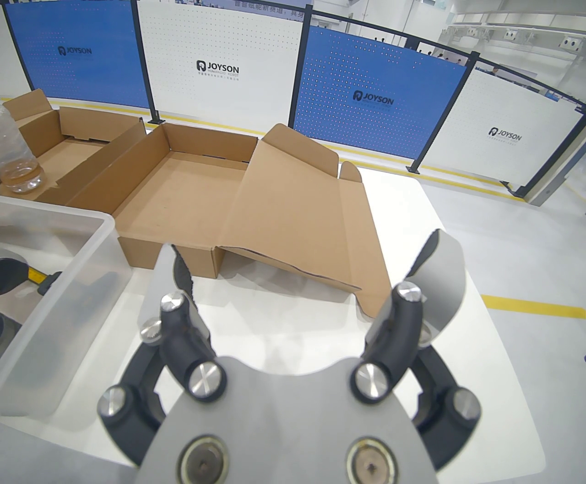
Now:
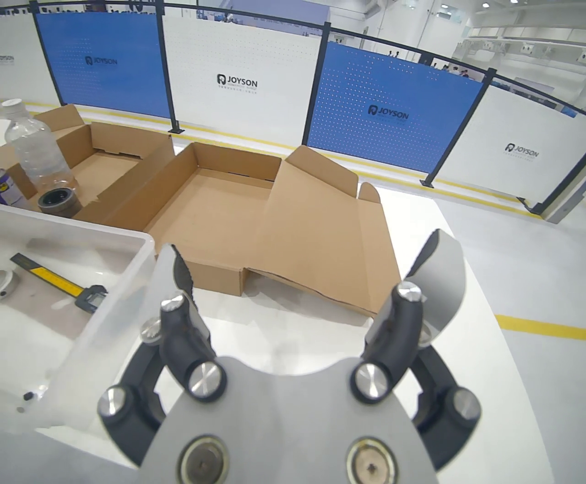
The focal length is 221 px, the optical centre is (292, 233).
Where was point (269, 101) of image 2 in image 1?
[252, 88]
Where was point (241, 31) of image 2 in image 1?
[221, 15]
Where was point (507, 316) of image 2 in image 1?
[494, 296]
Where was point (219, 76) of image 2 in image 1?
[198, 62]
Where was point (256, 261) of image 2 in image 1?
[229, 241]
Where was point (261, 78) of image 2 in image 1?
[242, 64]
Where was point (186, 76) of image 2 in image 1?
[164, 63]
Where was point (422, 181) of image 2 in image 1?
[408, 167]
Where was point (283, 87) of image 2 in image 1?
[266, 74]
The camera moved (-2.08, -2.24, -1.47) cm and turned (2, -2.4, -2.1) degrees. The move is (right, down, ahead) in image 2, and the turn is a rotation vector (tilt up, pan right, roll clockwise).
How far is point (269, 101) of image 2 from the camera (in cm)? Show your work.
Same point in image 1: (252, 88)
Lens distortion: small
Without the rotation = (252, 88) rotated by (-2, 2.4, 2.1) degrees = (267, 98)
Disparity in y = 98 - 101 = -3 px, too small to triangulate
Depth by eye ≈ 215.0 cm
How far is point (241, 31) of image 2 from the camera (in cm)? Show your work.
Same point in image 1: (221, 15)
Lens distortion: too large to triangulate
Depth by eye ≈ 179.9 cm
